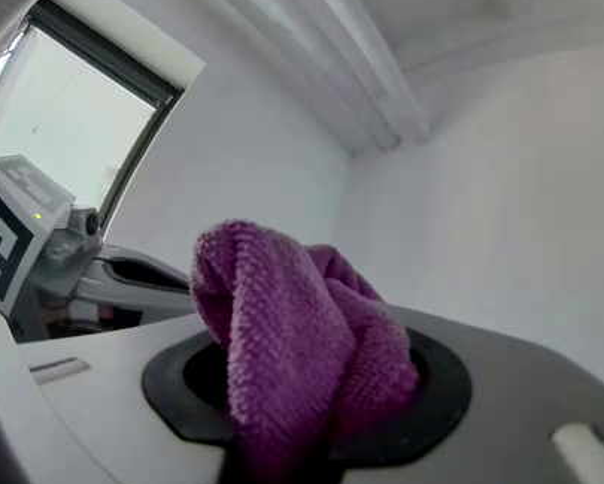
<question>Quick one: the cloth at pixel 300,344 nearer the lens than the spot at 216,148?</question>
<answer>Yes</answer>
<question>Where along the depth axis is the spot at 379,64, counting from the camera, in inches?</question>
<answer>That's 25.3 in.</answer>
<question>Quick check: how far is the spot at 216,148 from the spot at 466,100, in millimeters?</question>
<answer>Close to 1182 mm.</answer>
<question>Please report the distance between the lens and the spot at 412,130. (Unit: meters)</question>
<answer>Roughly 0.904 m from the viewpoint.</answer>
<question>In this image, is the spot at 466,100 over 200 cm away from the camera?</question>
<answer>No</answer>
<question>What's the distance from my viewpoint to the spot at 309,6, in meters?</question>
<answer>Roughly 0.536 m from the viewpoint.</answer>
